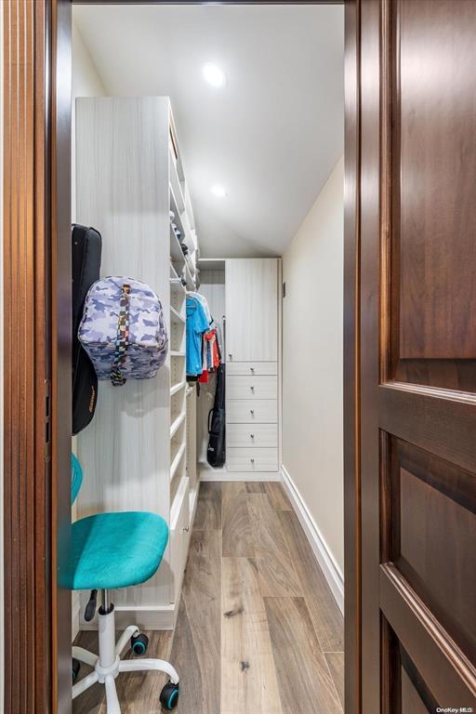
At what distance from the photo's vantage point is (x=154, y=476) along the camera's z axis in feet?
4.81

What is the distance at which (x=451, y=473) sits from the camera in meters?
0.43

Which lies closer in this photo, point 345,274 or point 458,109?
point 458,109

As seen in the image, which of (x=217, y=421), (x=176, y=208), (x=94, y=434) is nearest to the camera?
(x=94, y=434)

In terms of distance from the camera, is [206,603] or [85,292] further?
[206,603]

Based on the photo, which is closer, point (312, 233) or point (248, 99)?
point (248, 99)

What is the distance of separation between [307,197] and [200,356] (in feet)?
4.14

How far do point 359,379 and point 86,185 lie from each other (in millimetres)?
1441

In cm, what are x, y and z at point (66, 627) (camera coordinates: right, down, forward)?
(-33, 53, 65)

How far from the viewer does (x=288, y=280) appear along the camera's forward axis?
3.12 m

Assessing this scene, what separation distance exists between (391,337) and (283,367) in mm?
2844

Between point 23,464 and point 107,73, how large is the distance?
1.87 m

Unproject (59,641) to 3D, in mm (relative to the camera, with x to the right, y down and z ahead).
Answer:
(-329, 525, 622)

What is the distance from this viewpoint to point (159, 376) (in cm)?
148

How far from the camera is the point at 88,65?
59.2 inches

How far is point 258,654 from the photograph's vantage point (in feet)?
4.50

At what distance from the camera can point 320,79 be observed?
4.56 ft

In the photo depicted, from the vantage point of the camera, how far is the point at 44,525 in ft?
1.91

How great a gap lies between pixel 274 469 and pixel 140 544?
240cm

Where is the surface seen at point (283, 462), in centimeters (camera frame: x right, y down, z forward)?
(44, 104, 331)

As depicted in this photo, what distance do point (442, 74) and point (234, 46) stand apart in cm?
129

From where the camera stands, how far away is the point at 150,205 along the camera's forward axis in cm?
147

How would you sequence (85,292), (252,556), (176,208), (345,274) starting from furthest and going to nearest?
1. (252,556)
2. (176,208)
3. (85,292)
4. (345,274)
